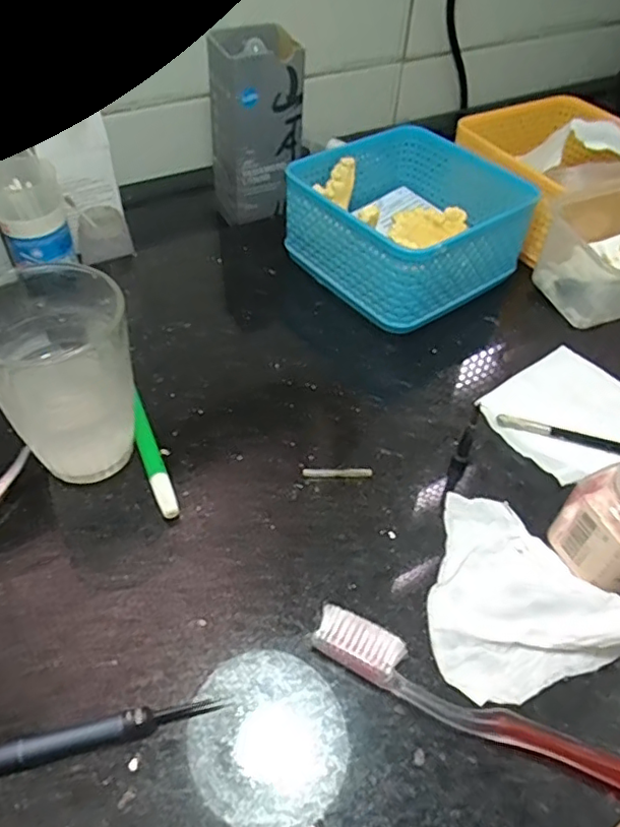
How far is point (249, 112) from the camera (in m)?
0.43
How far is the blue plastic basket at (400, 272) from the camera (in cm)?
43.1
